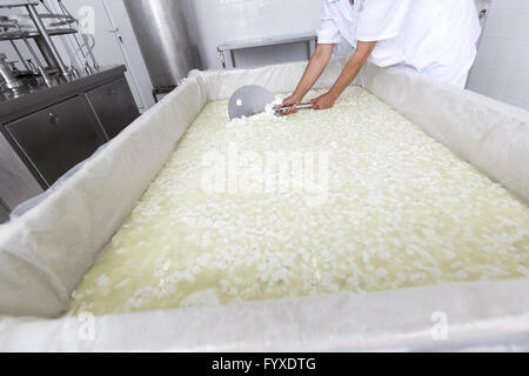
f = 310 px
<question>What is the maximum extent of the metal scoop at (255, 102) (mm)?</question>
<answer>About 395 mm.</answer>
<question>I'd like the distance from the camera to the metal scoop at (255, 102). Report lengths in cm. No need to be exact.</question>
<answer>About 145 cm.</answer>
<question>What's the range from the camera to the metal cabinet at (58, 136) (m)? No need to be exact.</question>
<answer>About 1.65 m.</answer>
